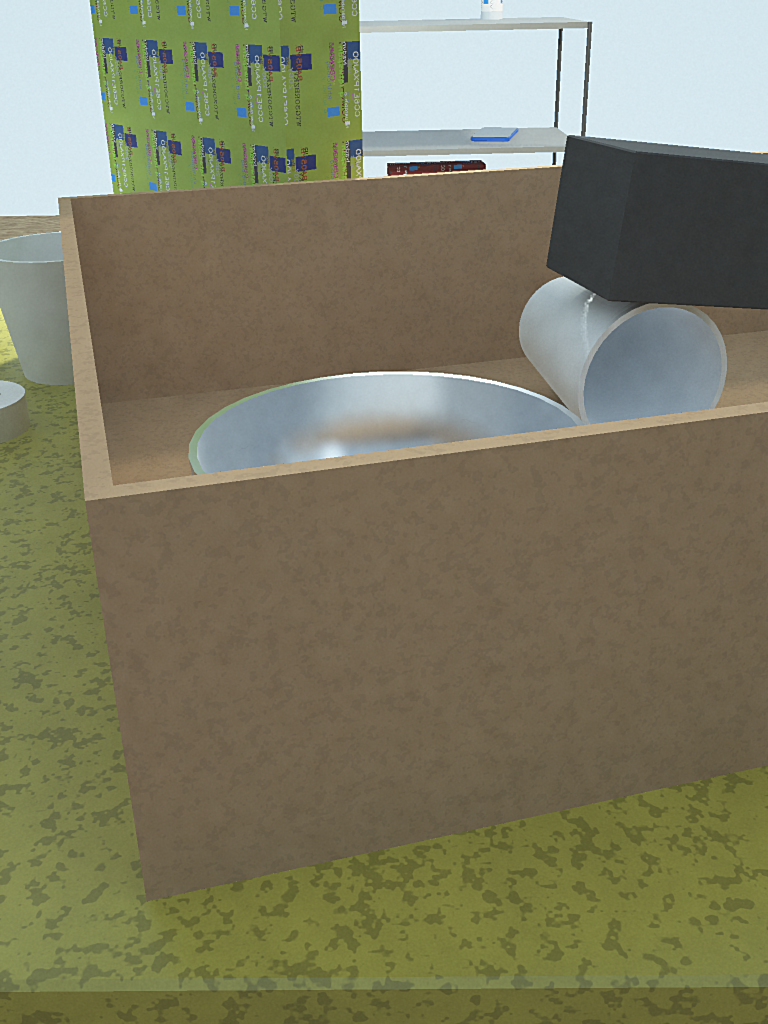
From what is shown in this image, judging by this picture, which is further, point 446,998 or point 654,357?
point 654,357

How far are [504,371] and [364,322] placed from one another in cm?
9.2

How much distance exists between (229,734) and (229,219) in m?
0.402

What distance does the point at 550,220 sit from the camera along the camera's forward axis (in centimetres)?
66.4

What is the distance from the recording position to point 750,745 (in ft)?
1.096

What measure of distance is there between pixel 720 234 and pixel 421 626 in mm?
305

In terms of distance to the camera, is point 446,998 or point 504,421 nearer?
point 446,998

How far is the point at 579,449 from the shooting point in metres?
0.272

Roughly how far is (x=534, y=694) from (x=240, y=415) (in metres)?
0.194

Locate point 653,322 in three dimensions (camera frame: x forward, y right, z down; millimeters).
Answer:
(581, 144, -101)

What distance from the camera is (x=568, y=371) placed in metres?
0.535

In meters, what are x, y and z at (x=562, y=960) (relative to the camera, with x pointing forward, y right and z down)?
(0.274, 0.045, 0.113)

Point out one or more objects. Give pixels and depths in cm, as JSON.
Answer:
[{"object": "box", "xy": [662, 223], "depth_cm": 49.0}]

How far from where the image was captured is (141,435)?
0.590m

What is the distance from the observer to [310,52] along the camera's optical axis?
23.72 inches

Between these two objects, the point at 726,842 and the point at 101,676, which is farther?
the point at 101,676

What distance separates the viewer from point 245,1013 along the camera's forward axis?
0.274 m

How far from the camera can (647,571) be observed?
294mm
